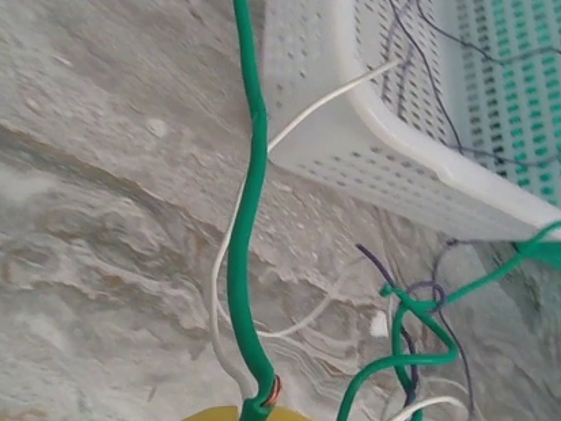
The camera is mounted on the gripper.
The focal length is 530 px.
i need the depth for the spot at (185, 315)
9.7 in
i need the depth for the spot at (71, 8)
10.1 in
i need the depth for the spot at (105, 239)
9.2 in
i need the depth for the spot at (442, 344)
14.2 in
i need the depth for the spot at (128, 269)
9.2 in
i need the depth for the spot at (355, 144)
9.8 in
